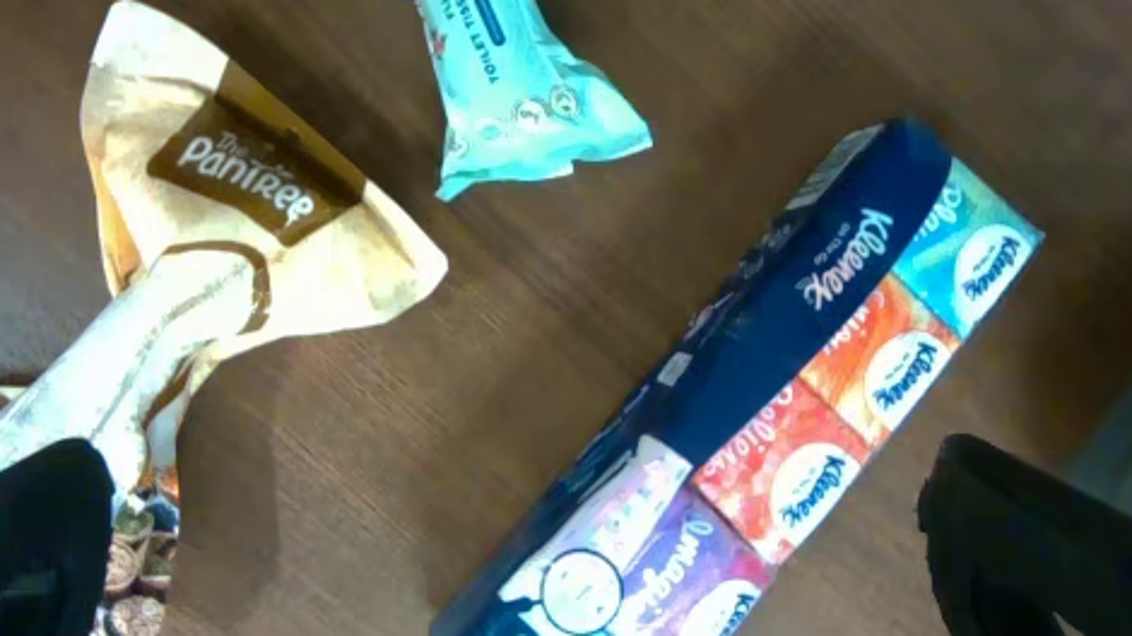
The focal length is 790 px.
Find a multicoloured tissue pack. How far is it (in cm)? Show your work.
Location: (716, 470)
Edges: (659, 366), (830, 510)
Apparent size = sqrt((830 - 659)^2 + (510 - 366)^2) = 224 px
True size: about 7.8 cm
Depth = focal length * true size / apparent size = 790 * 7.8 / 224 = 27.5 cm
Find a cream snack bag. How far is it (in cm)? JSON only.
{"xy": [266, 251], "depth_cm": 27.1}
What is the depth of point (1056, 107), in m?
0.37
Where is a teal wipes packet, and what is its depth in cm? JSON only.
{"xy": [538, 116], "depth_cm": 28.4}
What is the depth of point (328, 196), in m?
0.28
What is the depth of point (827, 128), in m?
0.35
